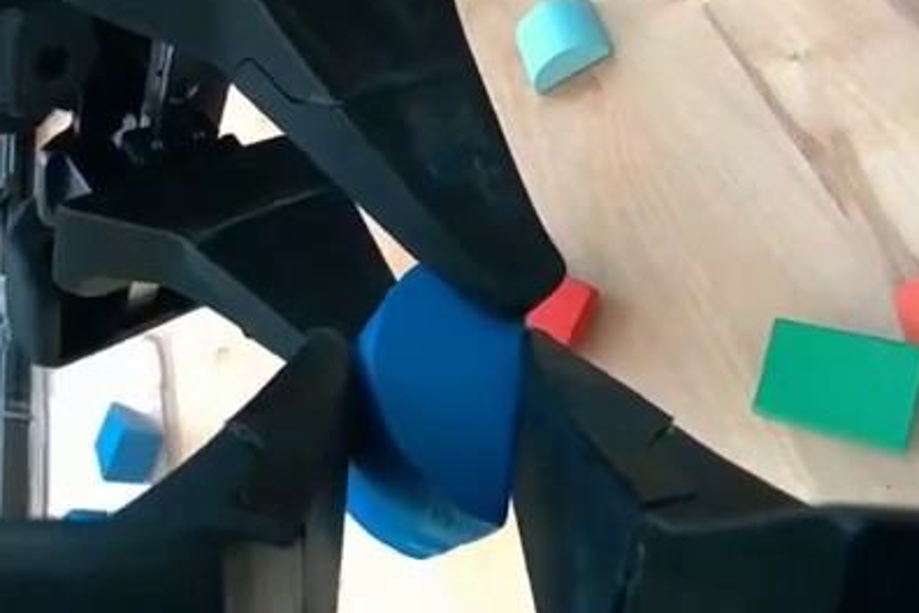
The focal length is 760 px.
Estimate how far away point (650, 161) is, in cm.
28.7
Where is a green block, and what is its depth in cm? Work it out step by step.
Location: (841, 386)
Edges: (828, 434), (853, 334)
Apparent size = sqrt((853 - 828)**2 + (434 - 334)**2) = 103 px
True size ~ 2.8 cm
Depth = focal length * true size / apparent size = 760 * 2.8 / 103 = 20.7 cm
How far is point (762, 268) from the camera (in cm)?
24.9
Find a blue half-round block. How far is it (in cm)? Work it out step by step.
Location: (437, 349)
Edges: (426, 557), (445, 283)
Apparent size = sqrt((445 - 426)**2 + (557 - 283)**2) = 275 px
True size ~ 3.6 cm
Depth = focal length * true size / apparent size = 760 * 3.6 / 275 = 9.9 cm
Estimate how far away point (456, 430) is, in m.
0.094
